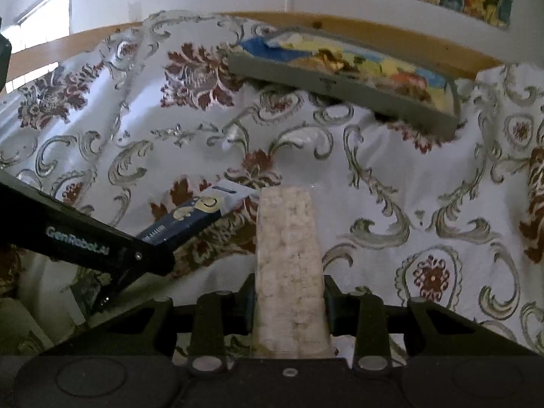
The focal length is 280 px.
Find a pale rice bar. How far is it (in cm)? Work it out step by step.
Location: (287, 256)
Endpoints: (256, 272), (323, 272)
Size in the image = 323 − 256 = 67 px
Actual size ≈ 3.0 cm
Distance = focal length × actual size ÷ size in the image = 280 × 3.0 ÷ 67 = 12.5 cm
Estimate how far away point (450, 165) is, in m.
0.303
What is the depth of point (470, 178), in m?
0.306
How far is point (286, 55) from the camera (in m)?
0.472
